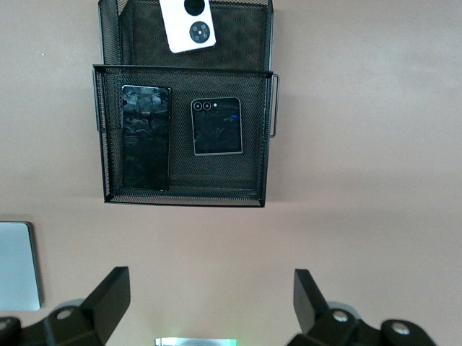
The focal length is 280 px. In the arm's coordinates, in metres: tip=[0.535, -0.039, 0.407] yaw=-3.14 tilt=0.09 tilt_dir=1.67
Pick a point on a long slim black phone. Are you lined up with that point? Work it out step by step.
Long slim black phone: pixel (146, 106)
Spot straight below the gripper: (223, 168)
Offset right in the image ≈ -0.108 m
Offset up in the image ≈ 0.108 m
Image right, in the arm's axes = (cos(yaw), sin(yaw)) = (cos(-3.14), sin(-3.14)) = (-1.000, -0.002)
Image up, in the arm's axes = (-sin(yaw), cos(yaw)) = (0.002, -1.000)
Move = offset right × image right + offset up × image up = -0.108 × (-1.000, -0.002) + 0.108 × (0.002, -1.000) = (0.108, -0.108) m
Target = tip + move = (0.535, -0.039) + (0.108, -0.108) = (0.643, -0.147) m
Length of the move = √(0.108² + (-0.108)²) = 0.153 m
Lined up (within 0.02 m)? 0.153 ≥ 0.02, so no
